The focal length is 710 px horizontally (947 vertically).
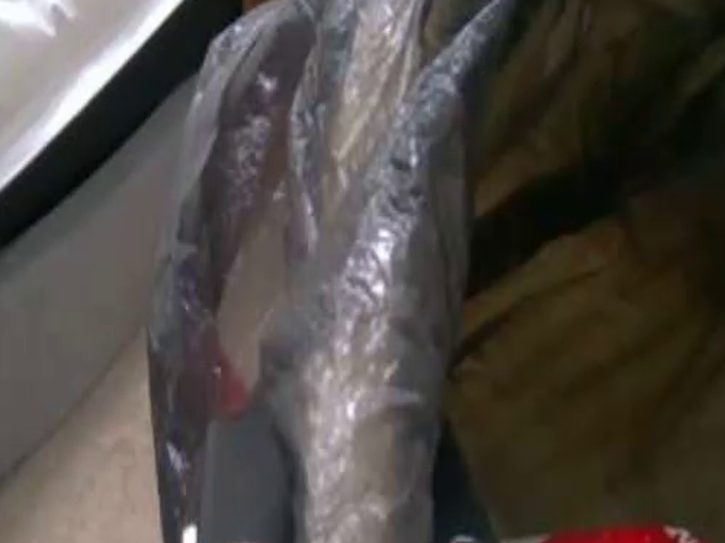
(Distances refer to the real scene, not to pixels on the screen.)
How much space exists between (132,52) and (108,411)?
0.31 metres

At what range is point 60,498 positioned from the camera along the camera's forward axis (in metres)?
0.70

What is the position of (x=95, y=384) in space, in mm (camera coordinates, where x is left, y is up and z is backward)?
(329, -102, -832)

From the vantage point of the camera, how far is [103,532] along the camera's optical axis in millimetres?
680

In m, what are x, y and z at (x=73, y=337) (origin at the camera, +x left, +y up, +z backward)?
(0.333, -0.055, -0.778)

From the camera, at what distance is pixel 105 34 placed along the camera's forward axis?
2.314 ft

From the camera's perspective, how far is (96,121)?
807 mm

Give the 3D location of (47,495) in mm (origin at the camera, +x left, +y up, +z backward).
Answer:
(335, -178, -702)

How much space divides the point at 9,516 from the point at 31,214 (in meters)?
0.24

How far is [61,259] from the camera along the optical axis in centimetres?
74.1

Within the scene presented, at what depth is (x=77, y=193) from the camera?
30.96 inches

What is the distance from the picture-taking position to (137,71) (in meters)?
0.89

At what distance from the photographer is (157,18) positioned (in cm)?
78.9

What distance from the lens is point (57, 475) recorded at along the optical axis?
2.378ft
